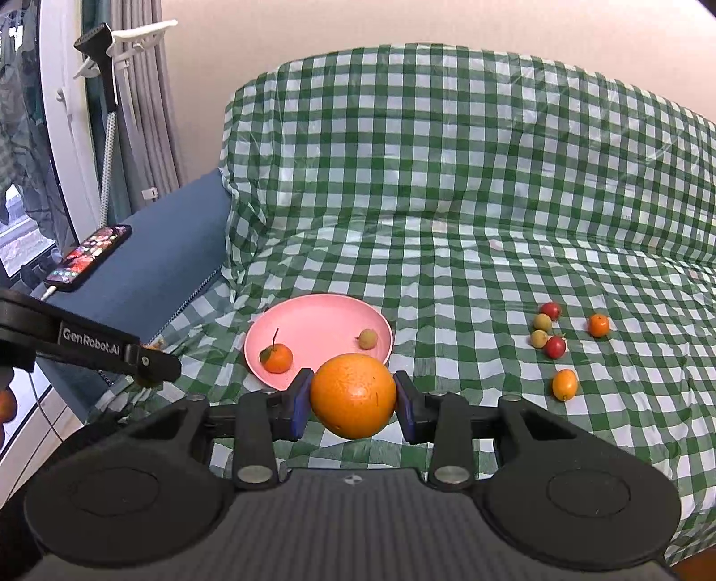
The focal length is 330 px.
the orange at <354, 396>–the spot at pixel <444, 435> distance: 4.8cm.
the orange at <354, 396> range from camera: 11.7cm.
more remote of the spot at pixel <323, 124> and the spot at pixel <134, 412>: The spot at pixel <323, 124>.
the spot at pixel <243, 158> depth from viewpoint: 68.3cm.
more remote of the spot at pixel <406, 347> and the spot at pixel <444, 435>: The spot at pixel <406, 347>.
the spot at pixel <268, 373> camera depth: 41.6cm.
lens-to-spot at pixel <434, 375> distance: 41.2cm.
